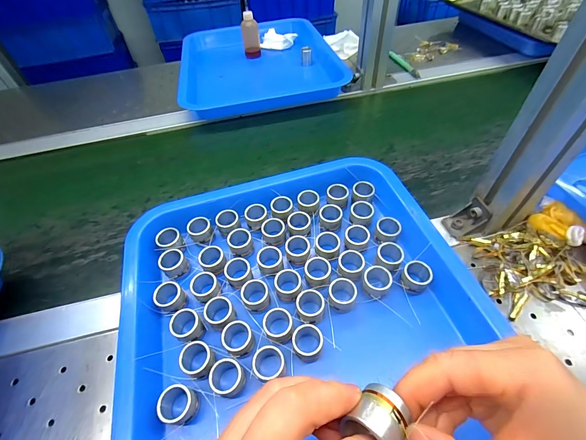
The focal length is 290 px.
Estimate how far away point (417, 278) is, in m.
0.27
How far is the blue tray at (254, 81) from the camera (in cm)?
61.6
